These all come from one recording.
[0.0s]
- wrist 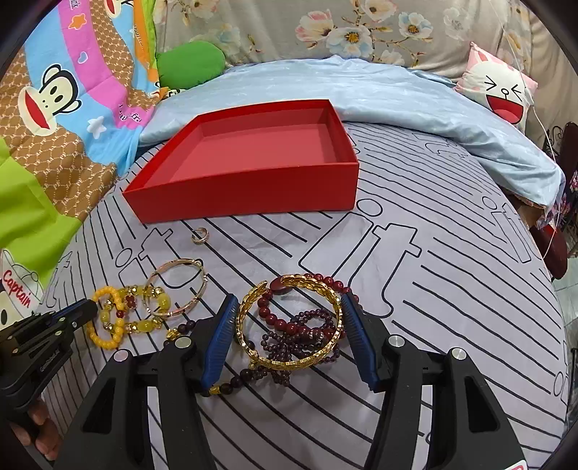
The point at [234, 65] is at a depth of 0.85 metres.
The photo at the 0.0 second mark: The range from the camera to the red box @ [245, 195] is 0.19 metres.
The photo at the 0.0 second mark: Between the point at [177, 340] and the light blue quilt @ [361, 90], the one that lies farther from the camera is the light blue quilt @ [361, 90].
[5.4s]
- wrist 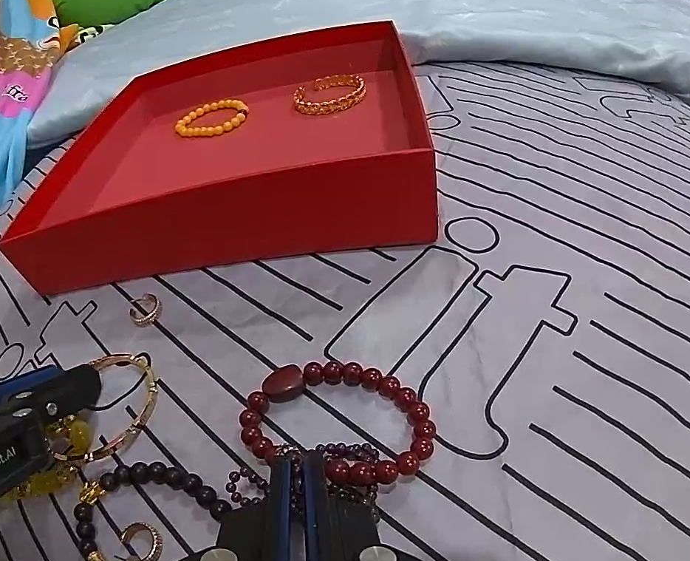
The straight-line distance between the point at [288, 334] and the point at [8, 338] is 0.19 metres.
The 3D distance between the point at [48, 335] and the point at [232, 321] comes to 0.12 metres.
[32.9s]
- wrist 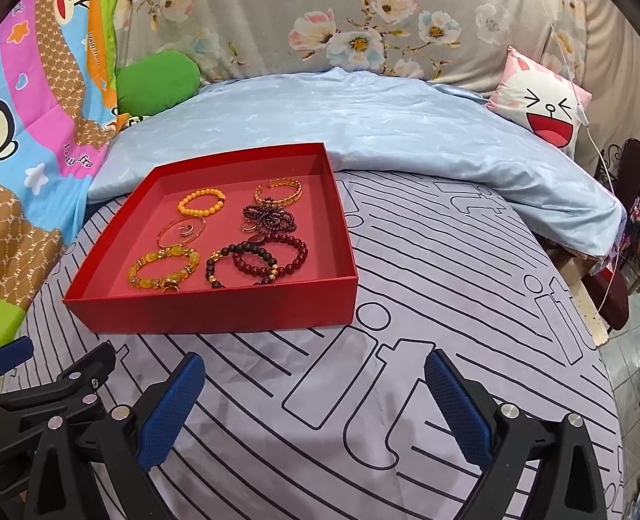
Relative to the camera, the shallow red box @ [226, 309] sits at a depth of 0.17 metres.
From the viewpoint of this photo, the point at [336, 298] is 0.17 metres away.
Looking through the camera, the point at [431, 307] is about 0.20 metres away.
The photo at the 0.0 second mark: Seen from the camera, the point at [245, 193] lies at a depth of 0.19 metres.
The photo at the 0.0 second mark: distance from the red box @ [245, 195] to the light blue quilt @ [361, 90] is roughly 0.44 metres
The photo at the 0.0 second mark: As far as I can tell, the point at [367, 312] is 0.14 metres from the camera.
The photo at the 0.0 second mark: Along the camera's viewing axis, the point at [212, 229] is 0.21 metres out.
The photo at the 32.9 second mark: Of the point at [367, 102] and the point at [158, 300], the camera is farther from the point at [367, 102].
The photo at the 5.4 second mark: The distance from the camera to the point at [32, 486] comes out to 0.15 metres.
